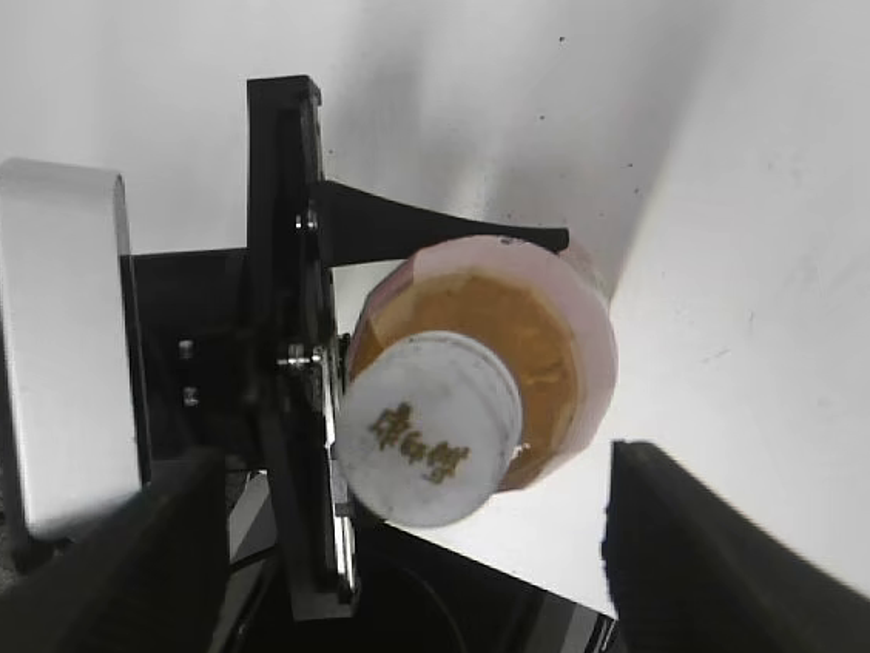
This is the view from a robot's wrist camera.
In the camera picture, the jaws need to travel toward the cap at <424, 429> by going up.
